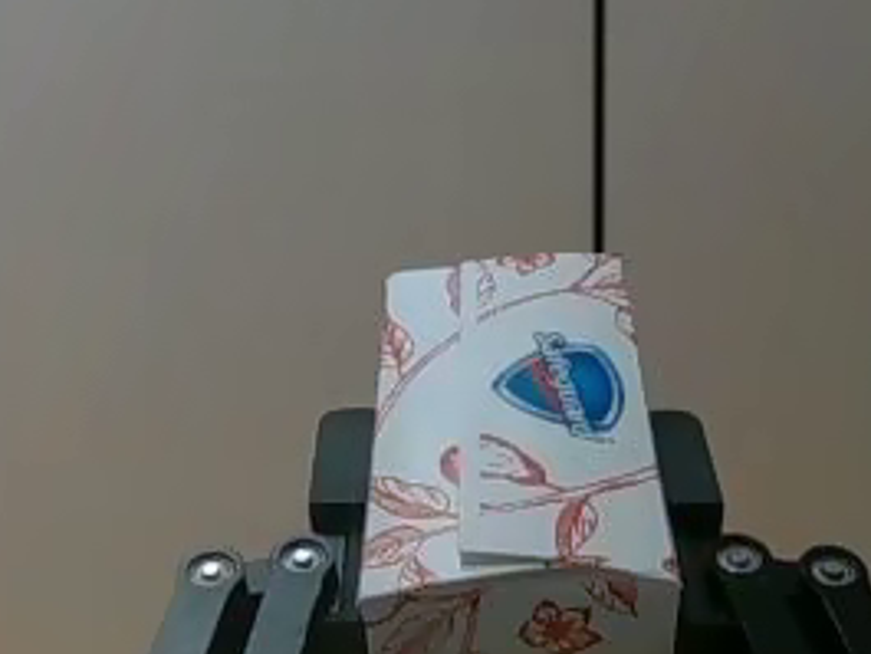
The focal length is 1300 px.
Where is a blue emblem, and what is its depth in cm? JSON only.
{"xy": [563, 382], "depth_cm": 16.0}
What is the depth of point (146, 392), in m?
0.432
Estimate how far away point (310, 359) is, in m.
0.430
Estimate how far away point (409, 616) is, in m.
0.143
